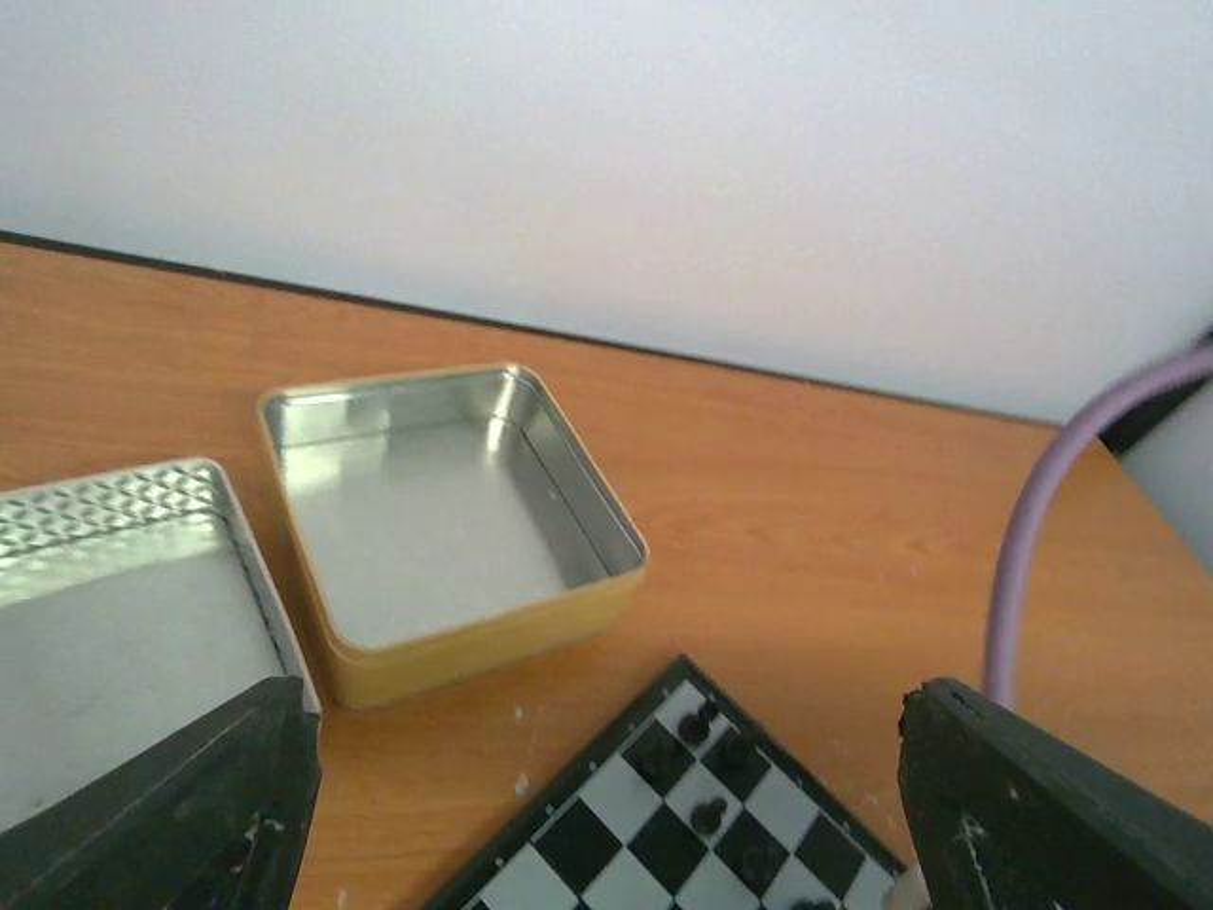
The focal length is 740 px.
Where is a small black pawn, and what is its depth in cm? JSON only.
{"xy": [696, 725], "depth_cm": 40.2}
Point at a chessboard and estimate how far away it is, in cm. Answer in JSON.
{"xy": [685, 810], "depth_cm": 37.1}
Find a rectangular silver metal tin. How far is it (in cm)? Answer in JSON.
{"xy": [141, 607], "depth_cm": 37.4}
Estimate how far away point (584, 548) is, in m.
0.48
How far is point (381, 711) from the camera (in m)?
0.38
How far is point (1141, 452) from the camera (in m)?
0.86
